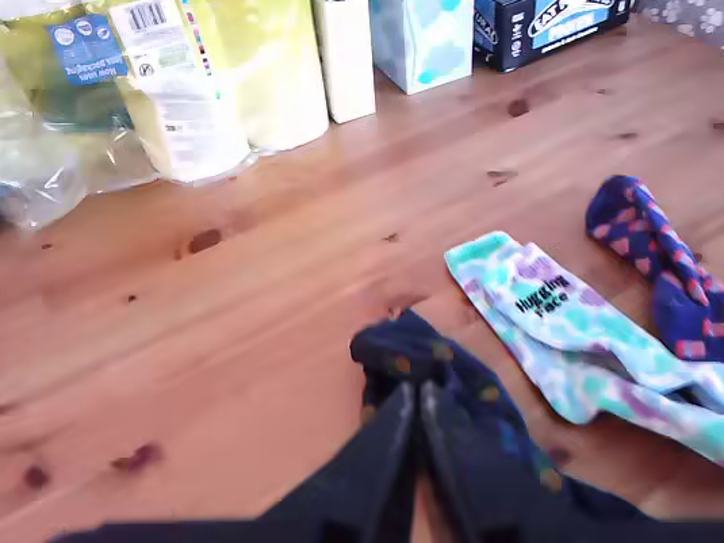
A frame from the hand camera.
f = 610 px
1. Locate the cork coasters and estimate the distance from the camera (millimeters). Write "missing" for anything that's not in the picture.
missing
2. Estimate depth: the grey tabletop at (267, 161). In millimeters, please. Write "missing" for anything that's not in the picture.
missing
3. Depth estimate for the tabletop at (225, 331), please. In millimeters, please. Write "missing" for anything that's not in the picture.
540 mm
